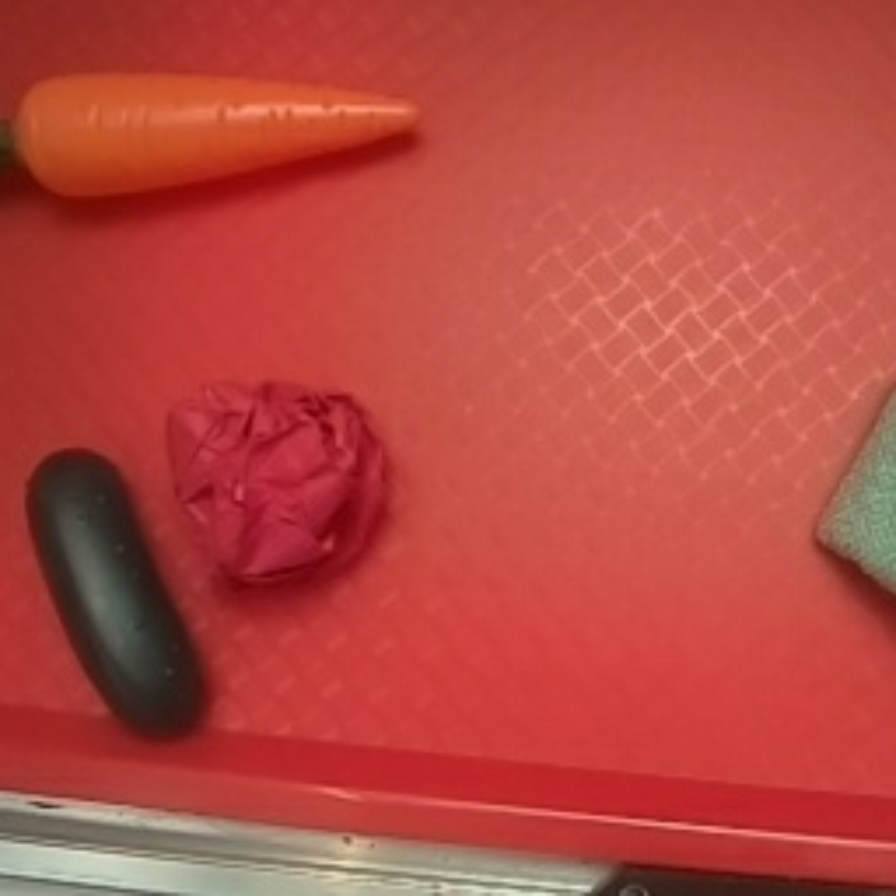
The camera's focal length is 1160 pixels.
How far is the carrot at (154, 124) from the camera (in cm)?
27.2
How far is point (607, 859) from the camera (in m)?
0.272
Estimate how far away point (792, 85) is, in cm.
29.3
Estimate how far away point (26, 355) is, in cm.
29.3
